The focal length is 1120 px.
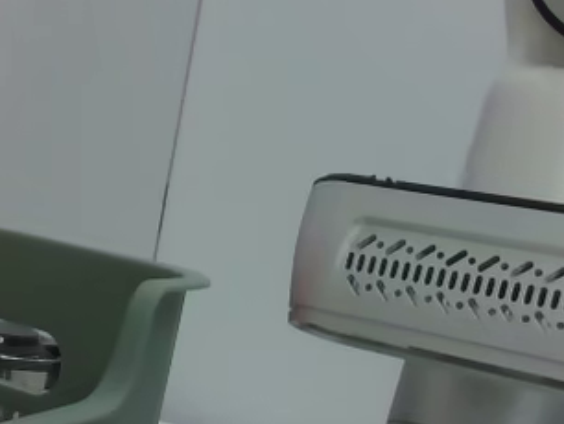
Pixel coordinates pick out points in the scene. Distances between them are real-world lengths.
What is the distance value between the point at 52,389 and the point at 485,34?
0.58 m

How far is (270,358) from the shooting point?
38.29 inches

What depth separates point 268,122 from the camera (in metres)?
0.98

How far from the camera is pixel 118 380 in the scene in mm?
333

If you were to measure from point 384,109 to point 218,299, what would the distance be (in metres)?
0.22

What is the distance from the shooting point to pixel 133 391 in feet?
1.11

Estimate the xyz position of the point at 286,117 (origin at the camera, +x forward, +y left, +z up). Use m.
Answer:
(0.977, -0.003, 0.081)

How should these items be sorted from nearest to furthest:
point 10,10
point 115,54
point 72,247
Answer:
point 72,247 → point 10,10 → point 115,54

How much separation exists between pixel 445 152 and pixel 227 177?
190mm

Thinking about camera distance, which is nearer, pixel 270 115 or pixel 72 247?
pixel 72 247

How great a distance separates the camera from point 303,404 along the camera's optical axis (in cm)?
95.9

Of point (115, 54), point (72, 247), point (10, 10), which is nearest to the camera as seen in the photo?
point (72, 247)

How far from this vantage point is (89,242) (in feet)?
2.93

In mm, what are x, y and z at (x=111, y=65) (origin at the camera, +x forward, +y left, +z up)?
(877, 133, 114)

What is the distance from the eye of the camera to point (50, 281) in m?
0.44

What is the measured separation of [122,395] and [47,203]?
0.51m

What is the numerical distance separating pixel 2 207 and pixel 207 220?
0.27 metres

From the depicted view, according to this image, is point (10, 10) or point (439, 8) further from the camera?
point (439, 8)

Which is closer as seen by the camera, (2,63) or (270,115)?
(2,63)

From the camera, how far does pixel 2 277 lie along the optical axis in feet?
1.47

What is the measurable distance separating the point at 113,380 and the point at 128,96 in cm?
60.2

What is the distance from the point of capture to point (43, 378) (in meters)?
0.60

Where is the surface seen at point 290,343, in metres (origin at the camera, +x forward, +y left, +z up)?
(0.966, -0.008, -0.113)
